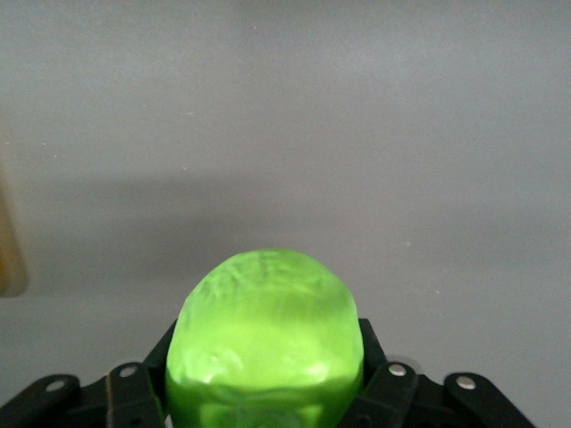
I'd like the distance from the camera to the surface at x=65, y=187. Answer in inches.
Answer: It's 16.3in away.
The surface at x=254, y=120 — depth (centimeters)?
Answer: Maybe 38.9cm.
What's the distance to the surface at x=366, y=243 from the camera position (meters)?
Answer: 0.440m.
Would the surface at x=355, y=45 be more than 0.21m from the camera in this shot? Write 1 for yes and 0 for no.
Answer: 1
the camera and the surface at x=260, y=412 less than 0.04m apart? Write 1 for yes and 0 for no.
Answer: 0
